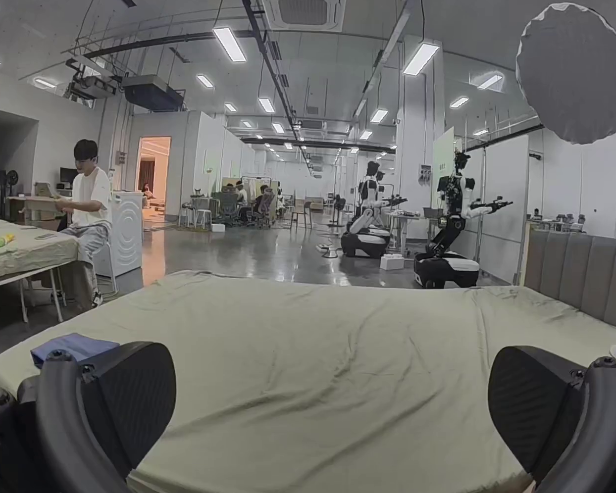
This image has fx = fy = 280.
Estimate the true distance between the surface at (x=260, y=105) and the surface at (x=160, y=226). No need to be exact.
roughly 481 cm
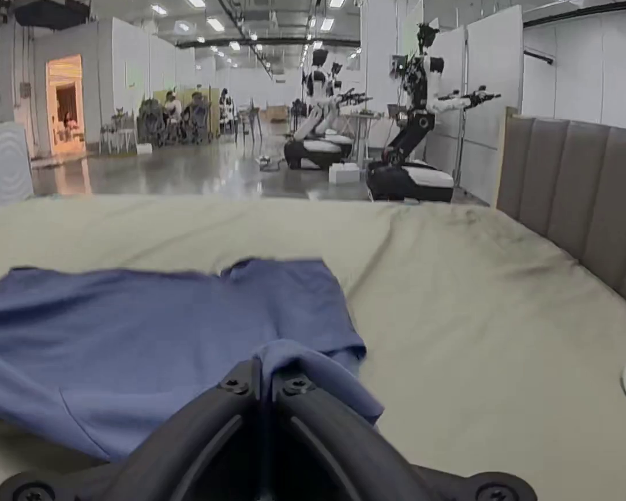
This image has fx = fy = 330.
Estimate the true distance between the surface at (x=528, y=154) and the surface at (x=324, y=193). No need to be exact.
roughly 228 cm
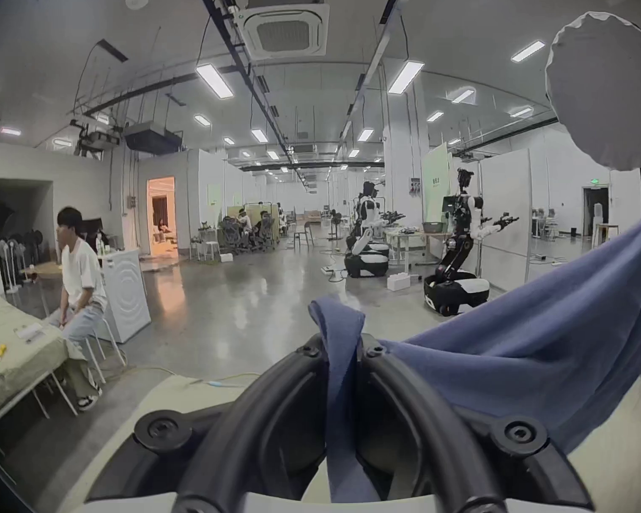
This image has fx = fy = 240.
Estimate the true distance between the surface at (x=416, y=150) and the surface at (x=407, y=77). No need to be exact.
roughly 247 cm
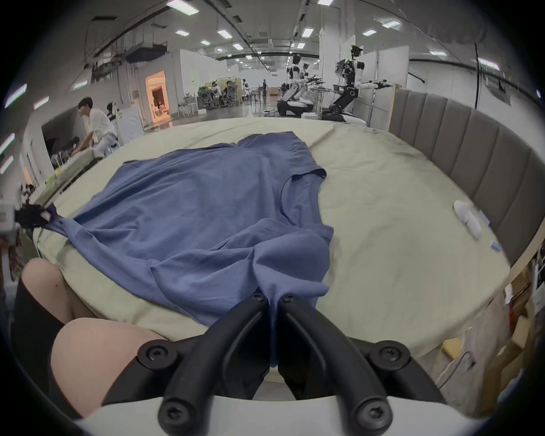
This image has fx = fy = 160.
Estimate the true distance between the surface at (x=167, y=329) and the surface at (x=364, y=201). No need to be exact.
roughly 35 cm
